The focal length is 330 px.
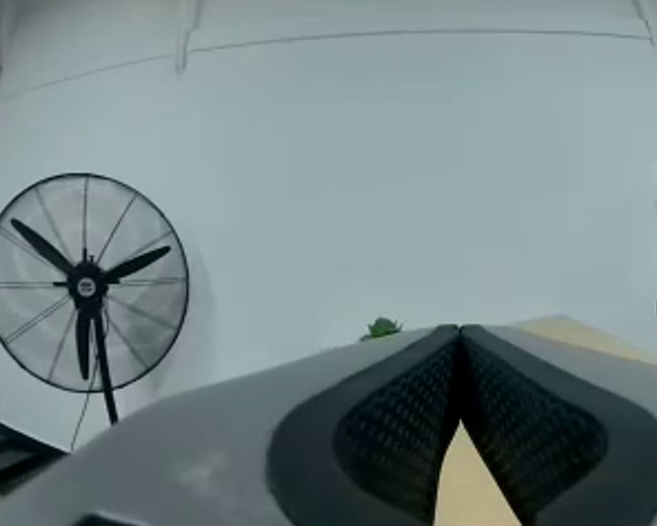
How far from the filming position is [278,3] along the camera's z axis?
1.402m

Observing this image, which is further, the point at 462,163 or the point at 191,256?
the point at 191,256

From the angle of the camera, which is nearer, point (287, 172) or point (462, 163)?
point (462, 163)

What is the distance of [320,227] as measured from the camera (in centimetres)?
136.7

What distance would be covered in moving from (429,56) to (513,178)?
68.1 centimetres

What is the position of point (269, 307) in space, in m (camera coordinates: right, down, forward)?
(-0.231, 0.175, 1.418)

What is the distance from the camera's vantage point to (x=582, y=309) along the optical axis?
116.6cm

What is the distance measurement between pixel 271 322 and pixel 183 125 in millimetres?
940

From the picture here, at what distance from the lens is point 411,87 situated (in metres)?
1.273

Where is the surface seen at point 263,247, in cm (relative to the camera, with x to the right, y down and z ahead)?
(-26.1, -5.8, 141.7)

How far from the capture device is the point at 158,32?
151.2cm

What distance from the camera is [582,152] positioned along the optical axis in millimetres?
1126

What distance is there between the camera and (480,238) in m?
1.243

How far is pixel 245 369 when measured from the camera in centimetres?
145.1

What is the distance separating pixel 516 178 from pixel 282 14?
1370 millimetres

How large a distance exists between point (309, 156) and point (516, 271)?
0.970 meters

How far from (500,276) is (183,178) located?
1.397 m

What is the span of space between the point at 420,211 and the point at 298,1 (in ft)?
3.985

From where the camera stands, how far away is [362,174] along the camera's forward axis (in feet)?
4.355

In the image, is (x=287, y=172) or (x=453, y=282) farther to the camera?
(x=287, y=172)

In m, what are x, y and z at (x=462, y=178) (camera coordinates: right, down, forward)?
(0.530, -0.328, 1.246)
